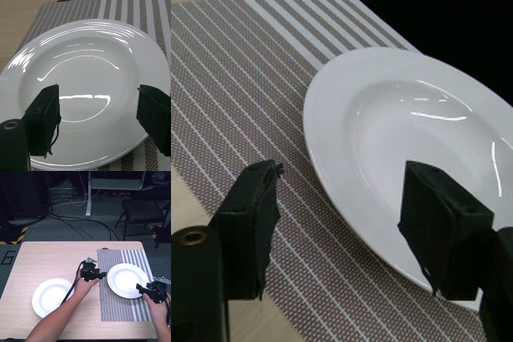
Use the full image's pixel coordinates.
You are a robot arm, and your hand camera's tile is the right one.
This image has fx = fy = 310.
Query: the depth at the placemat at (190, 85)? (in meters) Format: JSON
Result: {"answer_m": 0.21}
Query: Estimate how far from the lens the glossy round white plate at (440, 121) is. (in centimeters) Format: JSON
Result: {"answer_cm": 28}
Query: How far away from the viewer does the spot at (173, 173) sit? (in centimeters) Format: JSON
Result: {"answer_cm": 17}
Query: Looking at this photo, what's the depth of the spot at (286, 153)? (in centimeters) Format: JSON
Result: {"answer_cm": 21}
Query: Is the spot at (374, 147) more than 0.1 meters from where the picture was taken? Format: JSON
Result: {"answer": true}
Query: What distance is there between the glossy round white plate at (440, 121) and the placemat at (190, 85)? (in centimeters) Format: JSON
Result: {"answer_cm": 21}
